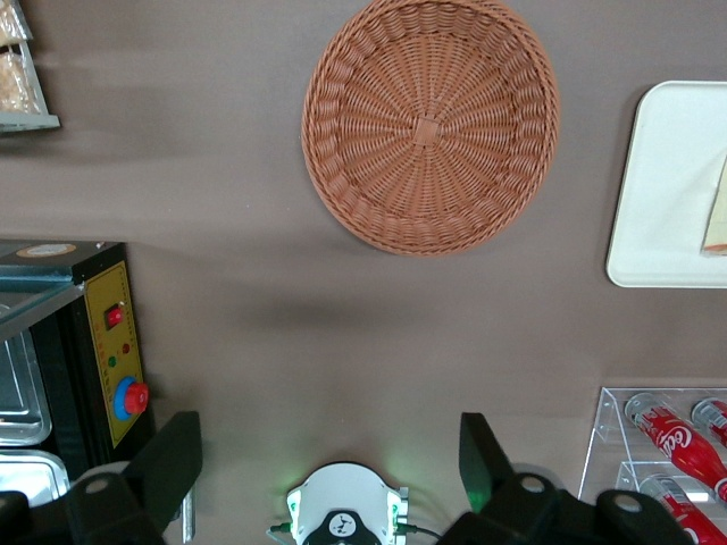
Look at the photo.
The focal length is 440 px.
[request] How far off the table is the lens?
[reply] Approximately 58.3 cm
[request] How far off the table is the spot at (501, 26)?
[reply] Approximately 5.0 cm
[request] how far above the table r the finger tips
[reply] Approximately 44.5 cm
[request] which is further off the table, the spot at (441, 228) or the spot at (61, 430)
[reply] The spot at (61, 430)
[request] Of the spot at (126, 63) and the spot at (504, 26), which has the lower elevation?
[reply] The spot at (126, 63)
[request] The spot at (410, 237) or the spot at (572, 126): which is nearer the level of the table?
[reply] The spot at (572, 126)
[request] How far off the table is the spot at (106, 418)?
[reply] Approximately 11.2 cm
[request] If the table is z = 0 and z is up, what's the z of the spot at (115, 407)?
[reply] Approximately 9.5 cm
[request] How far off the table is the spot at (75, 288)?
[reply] Approximately 12.6 cm
